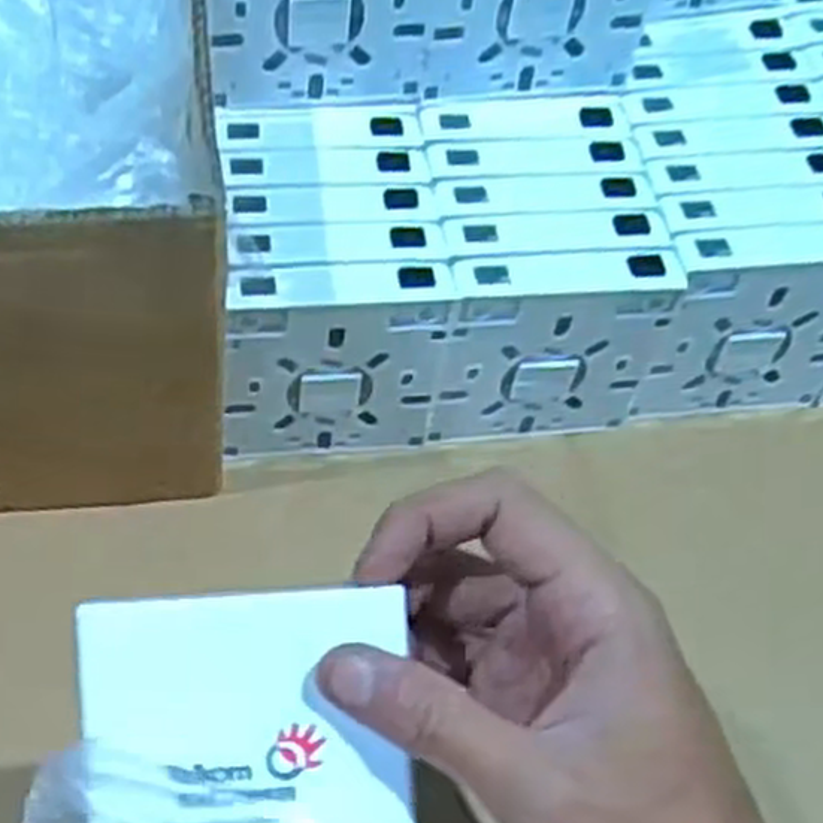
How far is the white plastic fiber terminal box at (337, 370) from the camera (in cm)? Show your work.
Edges: (224, 380), (437, 380)
True size ≈ 8.3 cm
Size in pixels = 437 - 224 = 213 px
Focal length ≈ 1170 px
Distance from the camera = focal length · true size / size in pixels = 1170 · 8.3 / 213 = 45.6 cm
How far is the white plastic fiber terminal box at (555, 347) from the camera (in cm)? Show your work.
Edges: (430, 436), (672, 253)
True size ≈ 12.0 cm
Size in pixels = √((672 - 430)² + (436 - 253)²) = 303 px
Distance from the camera = focal length · true size / size in pixels = 1170 · 12.0 / 303 = 46.3 cm
